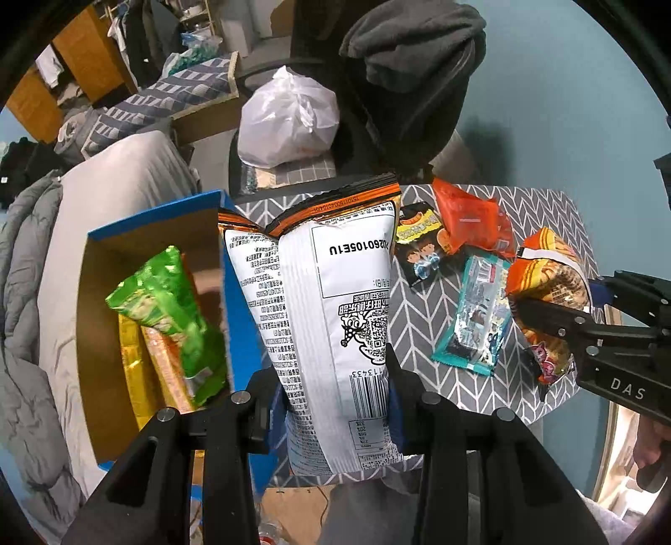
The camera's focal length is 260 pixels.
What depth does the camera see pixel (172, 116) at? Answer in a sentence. The scene depth at pixel (172, 116) is 100.1 cm.
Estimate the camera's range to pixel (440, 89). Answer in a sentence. Looking through the camera, pixel (440, 89) is about 29.9 cm away.
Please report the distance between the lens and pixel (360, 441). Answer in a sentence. From the lens, pixel (360, 441) is about 9.3 cm away.
